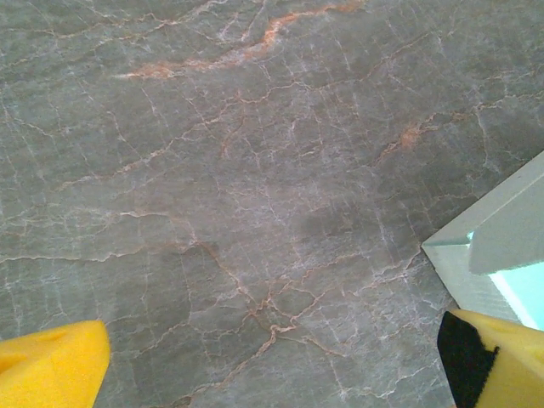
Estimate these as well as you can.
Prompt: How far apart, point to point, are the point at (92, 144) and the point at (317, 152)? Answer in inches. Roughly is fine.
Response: approx. 5 in

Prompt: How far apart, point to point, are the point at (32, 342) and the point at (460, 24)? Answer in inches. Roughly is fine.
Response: approx. 12 in

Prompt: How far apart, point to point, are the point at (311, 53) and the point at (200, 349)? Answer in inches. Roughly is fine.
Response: approx. 8 in

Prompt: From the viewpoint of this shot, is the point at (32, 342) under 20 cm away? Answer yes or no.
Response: yes

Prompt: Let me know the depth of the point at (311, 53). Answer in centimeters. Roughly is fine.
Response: approx. 22 cm

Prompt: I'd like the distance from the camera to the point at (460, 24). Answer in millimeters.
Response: approx. 250 mm

